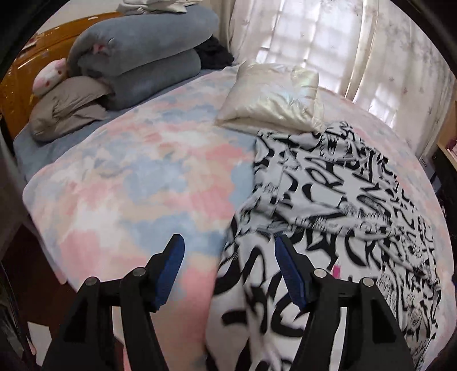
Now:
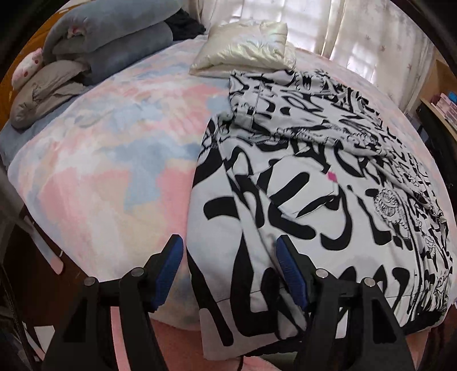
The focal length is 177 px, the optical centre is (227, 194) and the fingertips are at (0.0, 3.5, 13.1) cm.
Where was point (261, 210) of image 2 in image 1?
[266, 318]
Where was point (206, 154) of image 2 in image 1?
[227, 266]
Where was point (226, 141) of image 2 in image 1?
[246, 237]
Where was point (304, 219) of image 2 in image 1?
[299, 320]
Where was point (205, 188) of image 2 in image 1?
[223, 301]
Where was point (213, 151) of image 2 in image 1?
[234, 263]
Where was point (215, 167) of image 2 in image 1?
[234, 280]
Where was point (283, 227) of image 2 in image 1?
[280, 331]
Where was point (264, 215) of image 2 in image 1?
[267, 323]
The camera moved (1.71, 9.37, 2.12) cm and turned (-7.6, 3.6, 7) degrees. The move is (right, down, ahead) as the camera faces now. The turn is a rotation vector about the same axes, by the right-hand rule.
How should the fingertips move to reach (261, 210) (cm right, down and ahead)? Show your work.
Same point in image 1: (266, 318)
Lens distortion: too large to triangulate
Estimated depth ≈ 14.9 cm
Right of the camera = (x - centre x) × depth / focal length = (261 - 227) × 14.9 / 177 = 2.9 cm
Down from the camera = (y - centre y) × depth / focal length = (210 - 194) × 14.9 / 177 = 1.3 cm
From the fingertips = (right, down, depth) - fingertips = (2.9, 1.3, 14.9) - (0.0, 3.5, 13.1) = (2.9, -2.2, 1.8) cm
Between the fingers? no
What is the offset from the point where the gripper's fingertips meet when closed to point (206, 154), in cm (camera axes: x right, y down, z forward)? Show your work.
Same point in image 1: (227, 266)
Lens distortion: small
Without the rotation = (227, 266) rotated by (7.6, -3.6, -7) degrees = (223, 240)
Parallax in y = 240 - 154 = 86 px
Pixels from centre = 240 - 194 = 46 px
Depth = (focal length × move down - pixels from centre × move ahead) / parallax = (177 × 9.37 - 46 × 2.12) / 86 = (1658.49 - 97.52) / 86 = 1560.97 / 86 = 18.2 cm
Right of the camera ≈ -2.3 cm
Down from the camera ≈ -4.2 cm
From the fingertips = (right, down, depth) - fingertips = (-2.3, -4.2, 18.2) - (0.0, 3.5, 13.1) = (-2.3, -7.7, 5.1) cm
Between the fingers? no
